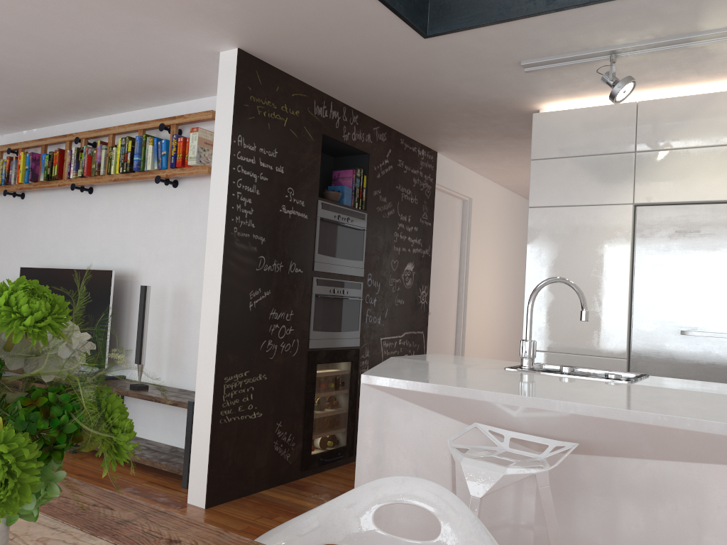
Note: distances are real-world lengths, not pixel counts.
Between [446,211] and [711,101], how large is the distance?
2.69m

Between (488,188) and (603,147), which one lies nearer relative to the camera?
(603,147)

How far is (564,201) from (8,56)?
352 cm

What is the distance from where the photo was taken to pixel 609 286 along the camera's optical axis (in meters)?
3.76

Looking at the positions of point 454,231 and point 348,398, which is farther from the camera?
point 454,231

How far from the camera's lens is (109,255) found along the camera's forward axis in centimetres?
485

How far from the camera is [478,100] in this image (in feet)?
13.5

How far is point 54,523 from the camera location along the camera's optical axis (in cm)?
108

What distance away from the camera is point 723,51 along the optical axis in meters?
3.15

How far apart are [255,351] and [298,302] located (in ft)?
1.53

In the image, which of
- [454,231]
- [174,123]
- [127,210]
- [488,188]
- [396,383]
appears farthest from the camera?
[488,188]

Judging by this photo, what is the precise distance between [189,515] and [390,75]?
8.84ft

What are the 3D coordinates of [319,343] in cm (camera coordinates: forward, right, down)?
(414, -29, 47)

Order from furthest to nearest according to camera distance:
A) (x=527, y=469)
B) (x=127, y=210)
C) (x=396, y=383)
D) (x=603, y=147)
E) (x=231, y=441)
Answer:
(x=127, y=210), (x=603, y=147), (x=231, y=441), (x=396, y=383), (x=527, y=469)

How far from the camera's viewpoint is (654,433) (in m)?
1.85

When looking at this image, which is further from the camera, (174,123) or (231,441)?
(174,123)

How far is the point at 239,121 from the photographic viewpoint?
137 inches

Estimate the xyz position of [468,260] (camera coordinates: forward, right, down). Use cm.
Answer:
(618, 103, -12)

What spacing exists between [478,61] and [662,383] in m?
1.97

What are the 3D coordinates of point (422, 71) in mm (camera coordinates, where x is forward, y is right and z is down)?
(3655, 340, -1168)

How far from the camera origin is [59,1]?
304 cm

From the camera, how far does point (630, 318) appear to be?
3.74 meters

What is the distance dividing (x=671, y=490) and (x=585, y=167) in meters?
2.45
